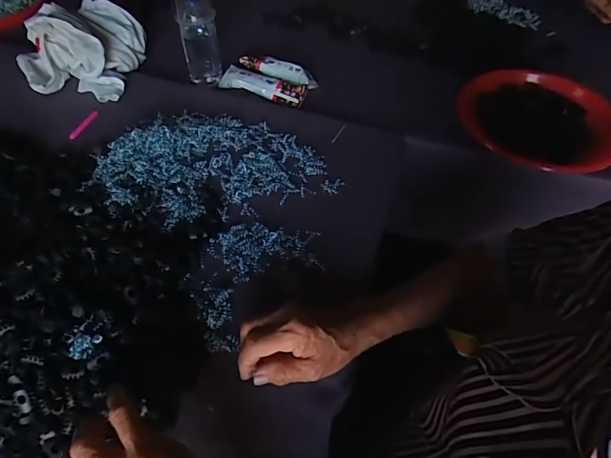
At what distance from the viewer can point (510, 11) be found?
843 millimetres

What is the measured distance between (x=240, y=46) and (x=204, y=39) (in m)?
0.142

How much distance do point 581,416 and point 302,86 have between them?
58.8 cm

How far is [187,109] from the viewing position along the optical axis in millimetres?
642

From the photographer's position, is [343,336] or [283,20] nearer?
[343,336]

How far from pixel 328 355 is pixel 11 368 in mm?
290

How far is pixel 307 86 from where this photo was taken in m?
0.688

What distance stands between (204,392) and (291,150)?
34.1 centimetres

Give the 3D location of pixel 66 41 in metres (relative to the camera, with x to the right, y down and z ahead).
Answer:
(-0.395, -0.308, 0.633)

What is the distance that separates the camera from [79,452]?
299mm

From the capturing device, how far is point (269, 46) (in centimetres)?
81.5

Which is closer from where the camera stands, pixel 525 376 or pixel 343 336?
pixel 525 376

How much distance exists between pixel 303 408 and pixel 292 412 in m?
0.011

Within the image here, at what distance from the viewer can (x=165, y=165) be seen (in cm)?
56.7

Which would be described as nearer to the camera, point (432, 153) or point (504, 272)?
point (504, 272)

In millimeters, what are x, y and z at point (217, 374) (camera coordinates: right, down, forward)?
(-90, 143, 426)

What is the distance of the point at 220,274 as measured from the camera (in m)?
0.486

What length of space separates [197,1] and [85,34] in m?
0.186

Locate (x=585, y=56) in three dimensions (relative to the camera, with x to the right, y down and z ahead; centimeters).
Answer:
(52.4, -32.9, 79.9)

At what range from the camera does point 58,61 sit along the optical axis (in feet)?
2.139

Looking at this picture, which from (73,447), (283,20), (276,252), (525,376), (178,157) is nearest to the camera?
(525,376)

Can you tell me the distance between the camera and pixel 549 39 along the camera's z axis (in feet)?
2.640

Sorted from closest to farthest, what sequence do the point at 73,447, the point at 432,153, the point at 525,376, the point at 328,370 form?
the point at 525,376, the point at 73,447, the point at 328,370, the point at 432,153
